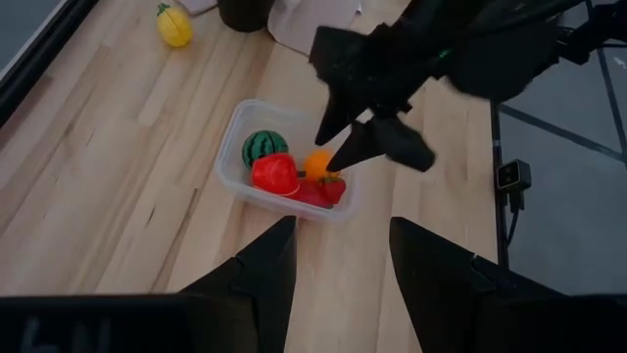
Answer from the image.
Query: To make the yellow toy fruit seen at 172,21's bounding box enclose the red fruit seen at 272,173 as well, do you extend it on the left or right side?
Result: right
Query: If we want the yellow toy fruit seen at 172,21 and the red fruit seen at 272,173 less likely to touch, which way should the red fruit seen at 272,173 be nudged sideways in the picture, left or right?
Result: right
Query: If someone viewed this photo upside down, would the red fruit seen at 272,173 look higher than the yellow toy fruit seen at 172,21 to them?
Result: yes
